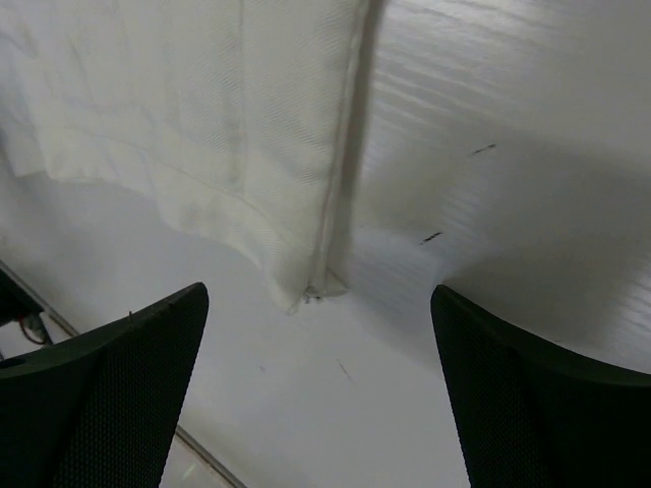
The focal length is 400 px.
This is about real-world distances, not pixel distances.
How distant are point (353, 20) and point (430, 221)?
68 millimetres

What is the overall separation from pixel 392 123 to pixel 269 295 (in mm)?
117

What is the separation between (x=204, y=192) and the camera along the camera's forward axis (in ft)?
0.65

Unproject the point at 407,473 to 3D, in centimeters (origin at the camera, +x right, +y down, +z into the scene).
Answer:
(3.9, 12.4, 21.2)

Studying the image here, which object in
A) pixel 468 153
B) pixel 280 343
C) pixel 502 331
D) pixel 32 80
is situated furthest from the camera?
pixel 32 80

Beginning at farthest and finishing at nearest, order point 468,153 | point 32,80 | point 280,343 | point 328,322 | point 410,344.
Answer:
point 32,80, point 280,343, point 328,322, point 410,344, point 468,153

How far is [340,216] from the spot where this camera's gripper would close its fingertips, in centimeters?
3.1

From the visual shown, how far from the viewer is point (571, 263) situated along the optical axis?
0.12 meters

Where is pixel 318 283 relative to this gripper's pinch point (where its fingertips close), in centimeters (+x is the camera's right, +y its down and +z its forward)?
(-0.1, 0.0, 3.1)

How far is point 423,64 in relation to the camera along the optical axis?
0.11m

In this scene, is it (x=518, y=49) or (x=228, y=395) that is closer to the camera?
(x=518, y=49)

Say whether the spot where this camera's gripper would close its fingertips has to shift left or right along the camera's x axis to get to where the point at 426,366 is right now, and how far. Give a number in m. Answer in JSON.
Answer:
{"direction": "right", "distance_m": 0.045}

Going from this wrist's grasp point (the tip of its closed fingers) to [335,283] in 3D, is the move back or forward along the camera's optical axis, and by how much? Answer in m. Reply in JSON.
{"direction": "forward", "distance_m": 0.028}

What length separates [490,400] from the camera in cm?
9.3

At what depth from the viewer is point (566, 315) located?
12.4cm

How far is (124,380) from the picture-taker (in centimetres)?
9.1

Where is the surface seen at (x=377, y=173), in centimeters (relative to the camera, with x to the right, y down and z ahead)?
(1.5, -2.4, 13.9)

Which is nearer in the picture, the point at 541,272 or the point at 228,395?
the point at 541,272

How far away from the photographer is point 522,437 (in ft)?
0.25

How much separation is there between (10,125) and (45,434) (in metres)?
0.34

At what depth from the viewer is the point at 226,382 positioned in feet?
0.96

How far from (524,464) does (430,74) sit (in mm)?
99

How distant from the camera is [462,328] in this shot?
0.370 feet

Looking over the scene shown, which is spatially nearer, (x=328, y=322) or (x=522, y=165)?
(x=522, y=165)

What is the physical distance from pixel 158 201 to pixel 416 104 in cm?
16.2

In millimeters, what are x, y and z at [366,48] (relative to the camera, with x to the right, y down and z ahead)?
(10, -59, 122)
